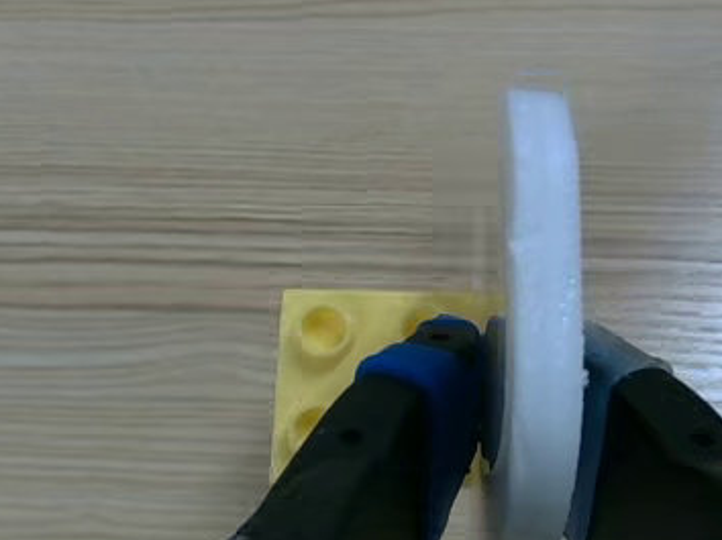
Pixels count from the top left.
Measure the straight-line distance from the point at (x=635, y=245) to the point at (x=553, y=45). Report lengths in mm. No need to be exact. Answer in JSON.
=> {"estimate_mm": 61}
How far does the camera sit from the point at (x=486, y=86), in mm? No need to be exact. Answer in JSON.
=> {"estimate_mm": 208}
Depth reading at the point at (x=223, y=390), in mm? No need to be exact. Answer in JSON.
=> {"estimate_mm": 187}
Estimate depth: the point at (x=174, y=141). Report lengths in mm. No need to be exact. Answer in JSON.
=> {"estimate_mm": 216}
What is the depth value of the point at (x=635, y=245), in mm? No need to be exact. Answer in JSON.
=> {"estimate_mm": 183}
